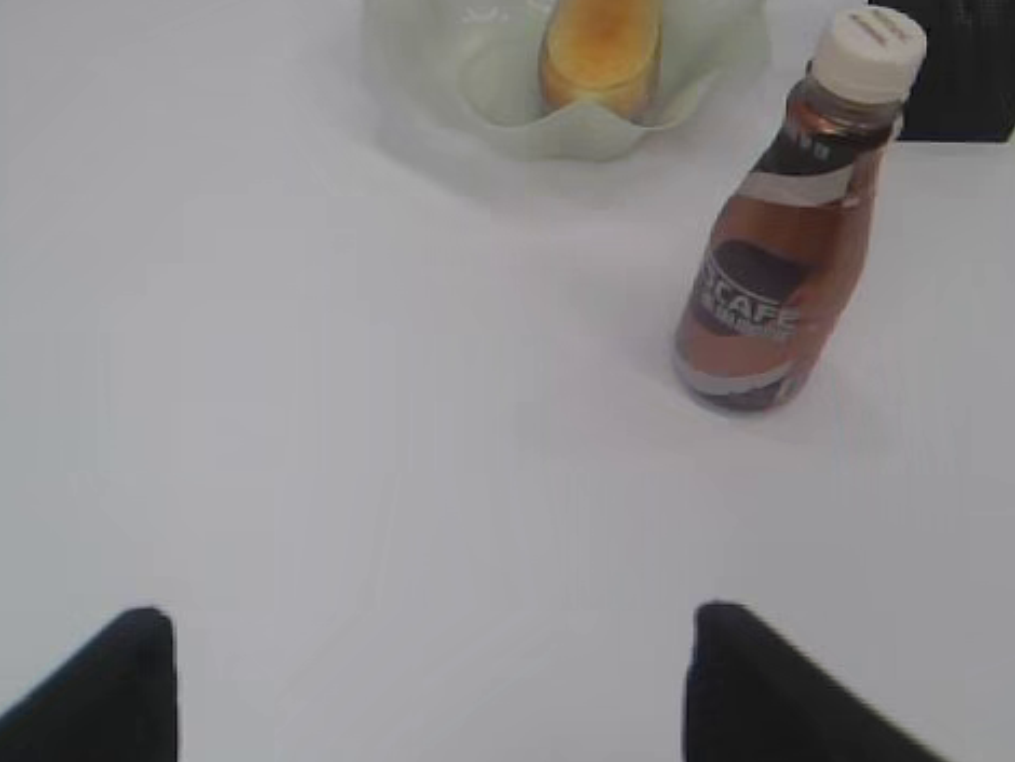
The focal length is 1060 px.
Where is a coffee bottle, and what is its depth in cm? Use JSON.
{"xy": [791, 223], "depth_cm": 36.6}
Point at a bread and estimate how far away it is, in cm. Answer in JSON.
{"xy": [601, 31], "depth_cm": 49.9}
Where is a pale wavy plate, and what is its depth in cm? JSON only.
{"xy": [413, 9], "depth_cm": 55.3}
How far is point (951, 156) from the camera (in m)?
0.55
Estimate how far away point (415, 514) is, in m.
0.40
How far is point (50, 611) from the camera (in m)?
0.37
